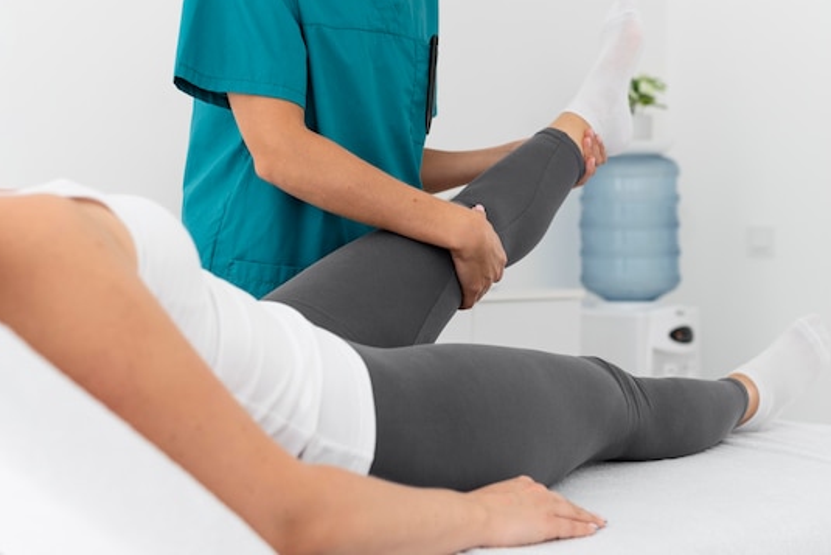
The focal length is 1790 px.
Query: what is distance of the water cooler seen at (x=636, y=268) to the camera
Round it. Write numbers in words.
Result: Fifteen feet.
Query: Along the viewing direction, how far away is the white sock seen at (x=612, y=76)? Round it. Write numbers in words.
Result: Ten feet.
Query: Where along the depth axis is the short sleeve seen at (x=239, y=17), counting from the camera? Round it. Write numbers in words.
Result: Eight feet.
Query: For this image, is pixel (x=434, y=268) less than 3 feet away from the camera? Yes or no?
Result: No.
